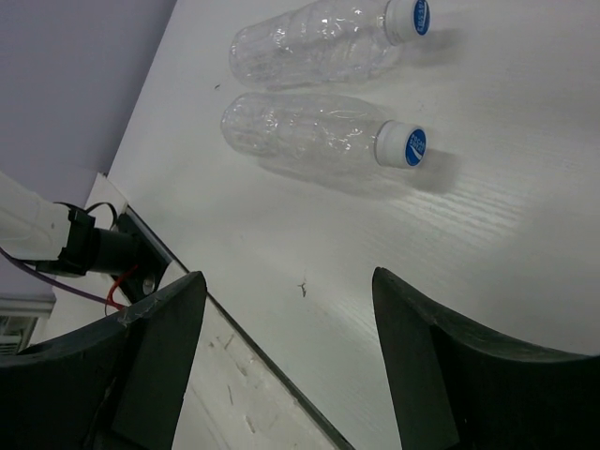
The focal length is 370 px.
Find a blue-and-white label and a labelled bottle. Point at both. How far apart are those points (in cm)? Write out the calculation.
Blue-and-white label: pixel (417, 142), depth: about 24.6 cm
Labelled bottle: pixel (330, 39), depth: about 32.0 cm
Offset across the image: about 11.9 cm
Depth offset = 32.0 - 24.6 = 7.4 cm
Distance = sqrt(offset across the image^2 + depth offset^2) = sqrt(11.9^2 + 7.4^2) = 14.0 cm
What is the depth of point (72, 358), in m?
0.065
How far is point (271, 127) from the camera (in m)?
0.323
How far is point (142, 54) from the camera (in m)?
0.707
